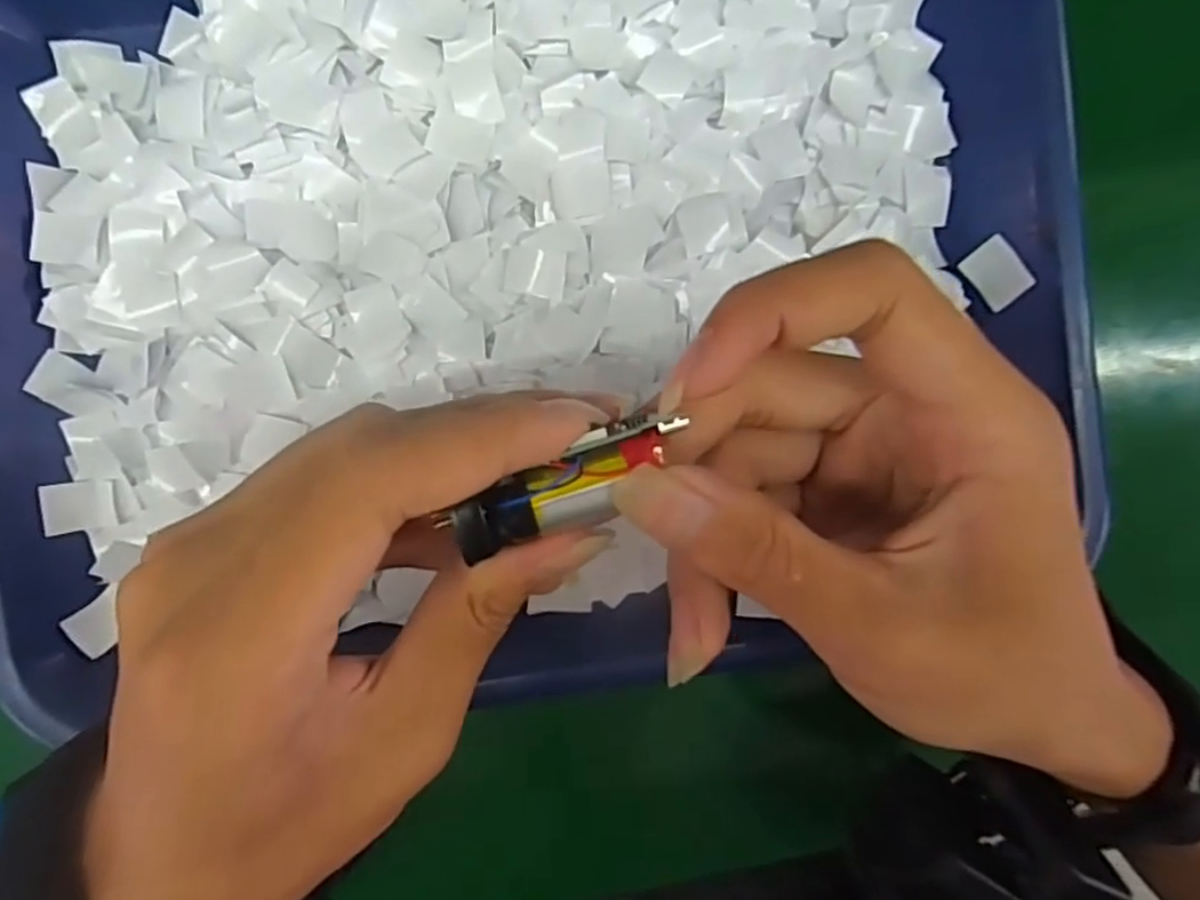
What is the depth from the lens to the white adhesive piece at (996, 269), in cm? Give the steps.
Edge pixels: (976, 247), (1017, 300)
Real span across the line of sight ≈ 2.1 cm
Span in the image = √((1017 − 976)² + (300 − 247)²) = 67 px
Focal length ≈ 730 px
Depth = focal length × real span ÷ span in the image = 730 × 2.1 ÷ 67 = 22.9 cm
